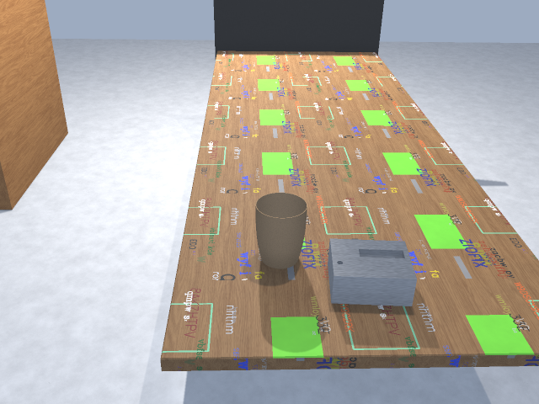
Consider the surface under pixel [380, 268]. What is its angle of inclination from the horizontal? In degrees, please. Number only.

0

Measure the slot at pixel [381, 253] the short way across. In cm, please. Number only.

2.6

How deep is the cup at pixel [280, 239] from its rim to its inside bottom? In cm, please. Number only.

11.9

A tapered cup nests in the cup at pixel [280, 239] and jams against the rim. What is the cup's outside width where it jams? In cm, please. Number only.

9.7

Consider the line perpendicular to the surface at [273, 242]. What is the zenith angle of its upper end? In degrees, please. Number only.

86

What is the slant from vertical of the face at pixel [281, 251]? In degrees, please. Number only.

7

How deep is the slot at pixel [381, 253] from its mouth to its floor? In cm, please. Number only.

1.1

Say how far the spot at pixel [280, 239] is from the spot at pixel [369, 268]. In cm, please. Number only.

17.4

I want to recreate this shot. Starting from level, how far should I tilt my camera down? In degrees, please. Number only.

30

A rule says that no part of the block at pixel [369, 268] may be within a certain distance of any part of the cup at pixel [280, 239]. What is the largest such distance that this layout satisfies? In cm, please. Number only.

5.0

